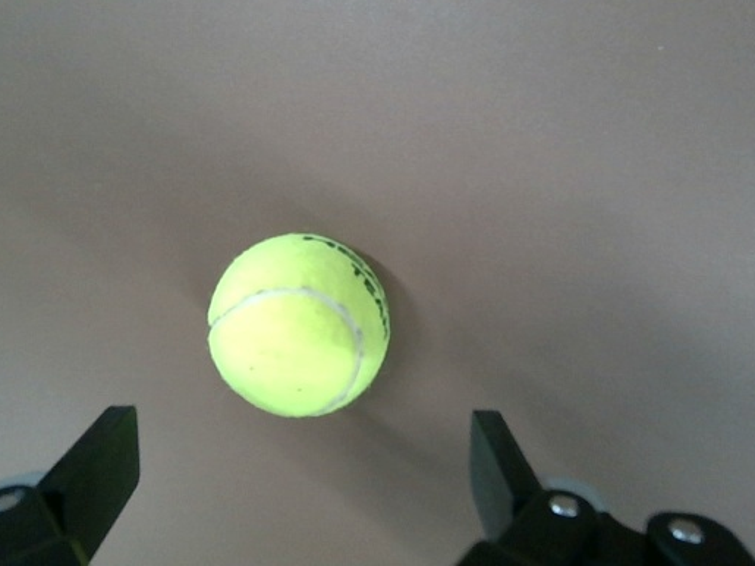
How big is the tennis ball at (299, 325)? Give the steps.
Real size ≈ 6.1 cm
Edges: (299, 233), (299, 417)
Size in the image = 417 - 233 = 184 px
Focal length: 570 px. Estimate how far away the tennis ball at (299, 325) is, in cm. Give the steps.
Distance from the camera = focal length · real size / size in the image = 570 · 6.1 / 184 = 18.9 cm
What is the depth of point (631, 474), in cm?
21.8
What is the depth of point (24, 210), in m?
0.249
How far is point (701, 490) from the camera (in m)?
0.213
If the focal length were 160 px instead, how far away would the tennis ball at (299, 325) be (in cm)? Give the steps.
Distance from the camera = focal length · real size / size in the image = 160 · 6.1 / 184 = 5.3 cm
